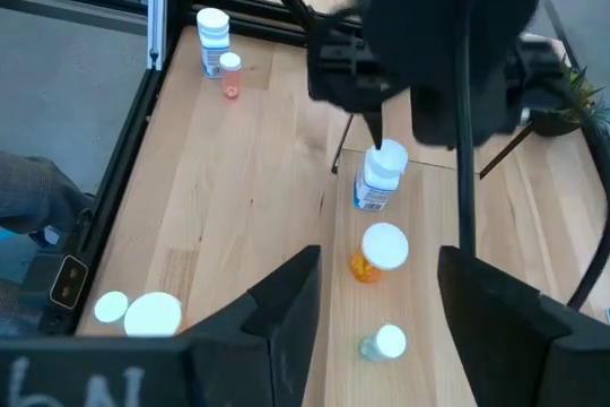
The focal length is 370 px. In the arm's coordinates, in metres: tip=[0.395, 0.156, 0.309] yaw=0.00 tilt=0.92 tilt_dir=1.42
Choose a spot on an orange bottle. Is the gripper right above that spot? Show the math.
Orange bottle: at (376, 251)
Spot straight below the gripper: (293, 376)
Gap right in the image ≈ 0.061 m
Gap up in the image ≈ 0.097 m
Image right, in the arm's axes = (cos(yaw), sin(yaw)) = (cos(0.00), sin(0.00)) = (1.000, 0.000)
Image up, in the arm's axes = (-sin(yaw), cos(yaw)) = (0.000, 1.000)
Move = gap right × image right + gap up × image up = 0.061 × (1.000, 0.000) + 0.097 × (0.000, 1.000) = (0.061, 0.097) m
Goal = tip + move = (0.395, 0.156) + (0.061, 0.097) = (0.456, 0.253) m
Distance to move = √(0.061² + 0.097²) = 0.115 m
Lined up (within 0.02 m)? 0.115 ≥ 0.02, so no
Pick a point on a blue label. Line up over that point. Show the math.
Blue label: at (376, 180)
Spot straight below the gripper: (293, 376)
Gap right in the image ≈ 0.064 m
Gap up in the image ≈ 0.177 m
Image right, in the arm's axes = (cos(yaw), sin(yaw)) = (cos(0.00), sin(0.00)) = (1.000, 0.000)
Image up, in the arm's axes = (-sin(yaw), cos(yaw)) = (0.000, 1.000)
Move = gap right × image right + gap up × image up = 0.064 × (1.000, 0.000) + 0.177 × (0.000, 1.000) = (0.064, 0.177) m
Goal = tip + move = (0.395, 0.156) + (0.064, 0.177) = (0.459, 0.333) m
Distance to move = √(0.064² + 0.177²) = 0.188 m
Lined up before the move (within 0.02 m)? 0.188 ≥ 0.02, so no
